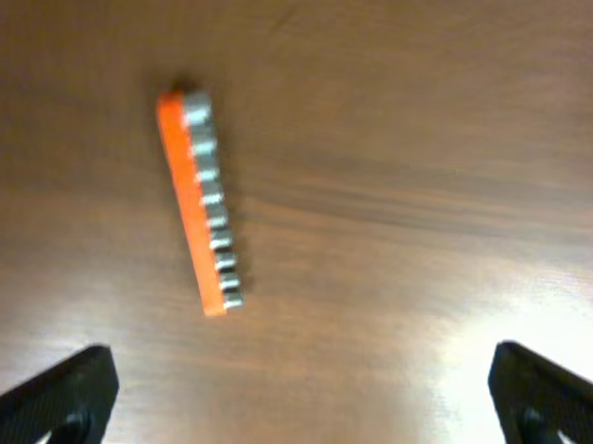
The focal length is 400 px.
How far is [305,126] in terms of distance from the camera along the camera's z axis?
204 millimetres

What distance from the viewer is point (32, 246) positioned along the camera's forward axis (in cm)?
22.2

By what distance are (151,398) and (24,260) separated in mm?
113

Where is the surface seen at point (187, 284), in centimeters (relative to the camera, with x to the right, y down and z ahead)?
(-6.2, 3.5, 23.0)

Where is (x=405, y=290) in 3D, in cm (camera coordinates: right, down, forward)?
(6.5, 4.0, 23.4)

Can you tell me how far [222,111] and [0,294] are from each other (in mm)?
166

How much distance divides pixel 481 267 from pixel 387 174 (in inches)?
3.18

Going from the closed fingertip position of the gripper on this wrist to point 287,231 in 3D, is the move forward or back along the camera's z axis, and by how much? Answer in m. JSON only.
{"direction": "forward", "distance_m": 0.126}

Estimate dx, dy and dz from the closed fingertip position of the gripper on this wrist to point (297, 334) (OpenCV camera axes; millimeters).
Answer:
(-1, 34, 147)

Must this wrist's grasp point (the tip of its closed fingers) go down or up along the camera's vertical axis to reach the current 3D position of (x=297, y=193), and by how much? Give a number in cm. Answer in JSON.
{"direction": "up", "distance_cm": 4.9}

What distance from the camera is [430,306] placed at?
0.238 m

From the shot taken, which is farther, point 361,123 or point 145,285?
point 145,285

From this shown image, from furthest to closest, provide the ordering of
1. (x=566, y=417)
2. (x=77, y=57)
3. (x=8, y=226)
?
(x=8, y=226), (x=77, y=57), (x=566, y=417)

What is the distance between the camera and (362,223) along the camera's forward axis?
0.221 metres

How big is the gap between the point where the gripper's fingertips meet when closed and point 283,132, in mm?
135

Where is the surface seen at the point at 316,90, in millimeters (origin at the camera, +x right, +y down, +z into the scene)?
(10, -65, 198)

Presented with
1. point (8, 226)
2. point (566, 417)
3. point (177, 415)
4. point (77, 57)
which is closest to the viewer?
point (566, 417)

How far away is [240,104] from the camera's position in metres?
0.200

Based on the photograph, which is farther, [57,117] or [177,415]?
[177,415]

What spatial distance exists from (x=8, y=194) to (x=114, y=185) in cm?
5.6

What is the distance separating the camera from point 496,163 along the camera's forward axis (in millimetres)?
211

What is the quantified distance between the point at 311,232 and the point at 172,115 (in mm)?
93

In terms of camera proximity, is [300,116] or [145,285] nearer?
[300,116]

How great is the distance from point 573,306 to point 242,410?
21.8 centimetres

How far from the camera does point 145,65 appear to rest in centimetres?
19.4

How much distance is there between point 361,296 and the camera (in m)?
0.235

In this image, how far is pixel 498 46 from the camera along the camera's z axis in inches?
7.59
